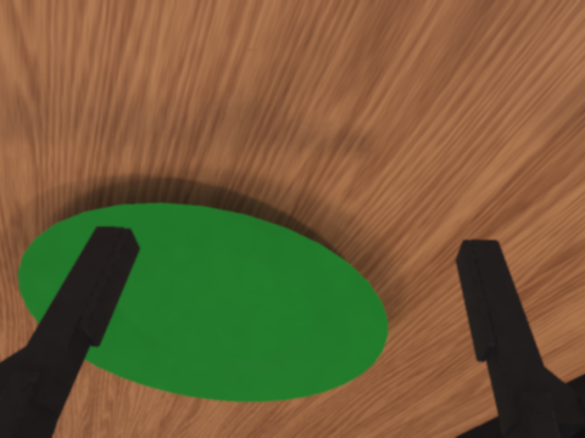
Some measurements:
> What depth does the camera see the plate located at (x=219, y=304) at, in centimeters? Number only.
26.3
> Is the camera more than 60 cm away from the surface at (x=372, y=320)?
No.
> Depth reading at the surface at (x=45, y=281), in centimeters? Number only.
24.2
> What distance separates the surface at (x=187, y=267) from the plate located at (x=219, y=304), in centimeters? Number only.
3.7
